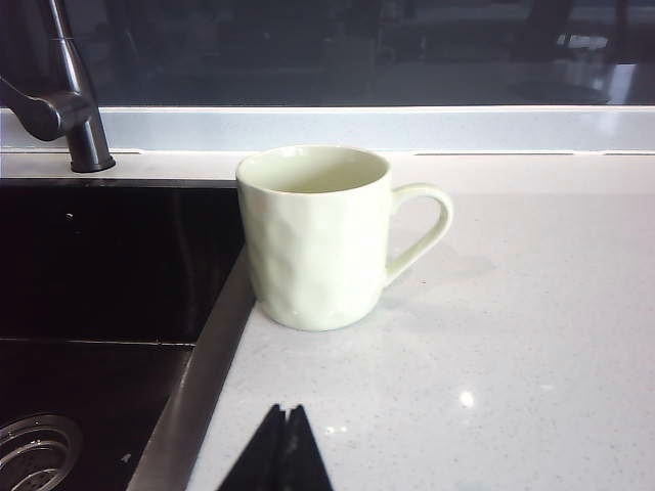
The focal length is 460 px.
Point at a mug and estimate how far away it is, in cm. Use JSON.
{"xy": [316, 235], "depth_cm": 24.0}
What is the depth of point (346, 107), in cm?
58.3
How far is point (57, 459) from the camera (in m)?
0.214
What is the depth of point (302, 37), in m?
0.556
